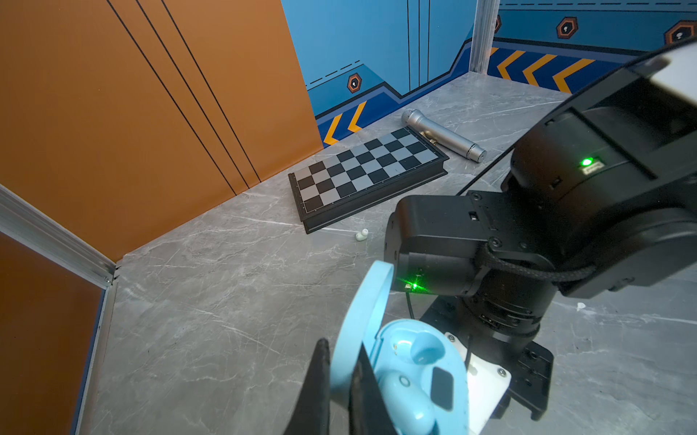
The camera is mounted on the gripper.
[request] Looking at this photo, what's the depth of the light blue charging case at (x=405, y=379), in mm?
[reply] approx. 93 mm
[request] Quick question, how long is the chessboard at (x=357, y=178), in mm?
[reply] approx. 315 mm
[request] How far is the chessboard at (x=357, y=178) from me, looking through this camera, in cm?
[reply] approx. 50.9 cm
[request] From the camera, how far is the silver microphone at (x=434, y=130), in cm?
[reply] approx. 57.1 cm
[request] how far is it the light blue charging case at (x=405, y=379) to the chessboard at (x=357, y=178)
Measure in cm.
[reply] approx. 43.4 cm
